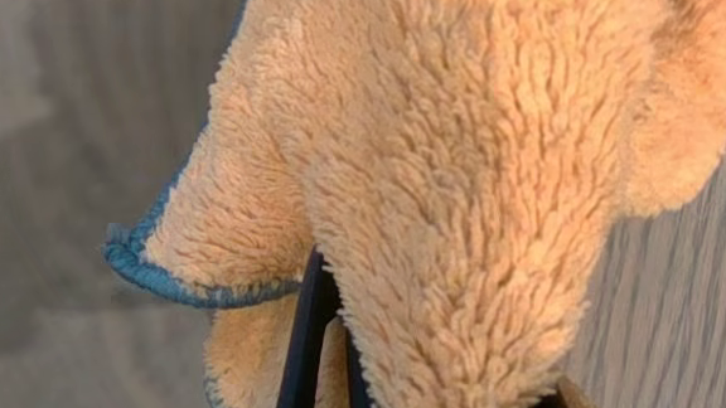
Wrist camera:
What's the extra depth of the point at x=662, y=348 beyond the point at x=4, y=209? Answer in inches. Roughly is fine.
2 inches.
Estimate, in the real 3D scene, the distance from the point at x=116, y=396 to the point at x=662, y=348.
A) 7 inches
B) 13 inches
A
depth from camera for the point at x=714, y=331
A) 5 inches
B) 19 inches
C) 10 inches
C
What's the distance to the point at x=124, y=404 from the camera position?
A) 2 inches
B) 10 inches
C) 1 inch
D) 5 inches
B
